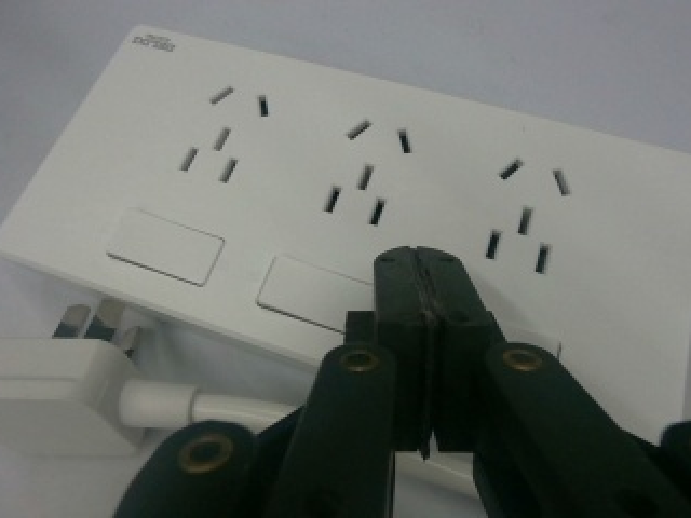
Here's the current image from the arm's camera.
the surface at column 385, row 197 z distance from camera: 12.5 cm
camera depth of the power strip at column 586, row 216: 11.7 cm
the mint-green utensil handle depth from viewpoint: Can't see any mint-green utensil handle
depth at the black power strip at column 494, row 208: No black power strip in this image
